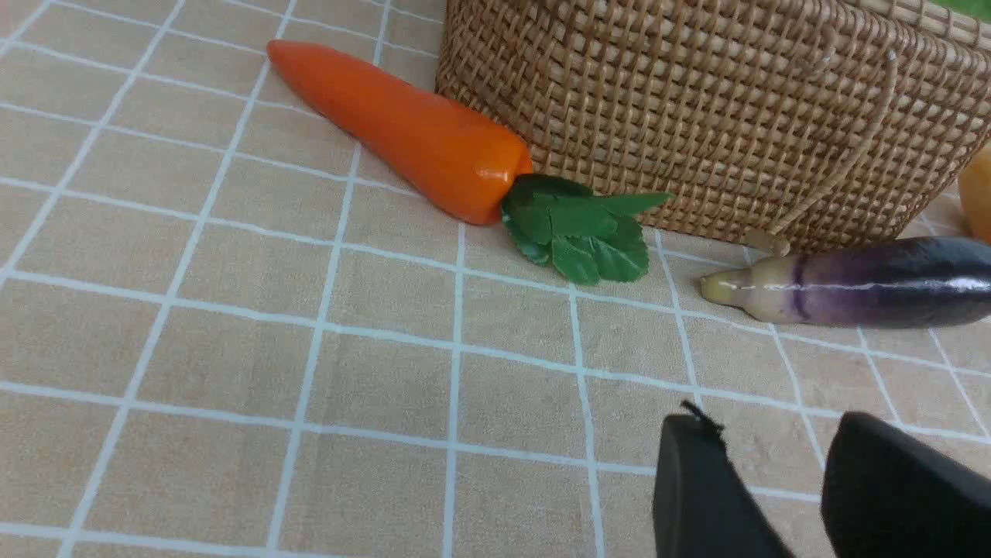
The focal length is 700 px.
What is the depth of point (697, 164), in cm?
30.9
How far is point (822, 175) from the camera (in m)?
0.307
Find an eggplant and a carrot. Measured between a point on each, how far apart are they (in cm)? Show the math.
Eggplant: pixel (867, 282), depth ≈ 31.3 cm
Carrot: pixel (402, 128), depth ≈ 30.6 cm
Gap in the image plane ≈ 21.7 cm
Depth gap = 31.3 - 30.6 = 0.7 cm
Distance = √(gap in the image plane² + depth gap²) = √(21.7² + 0.7²) = 21.7 cm
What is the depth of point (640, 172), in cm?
31.4
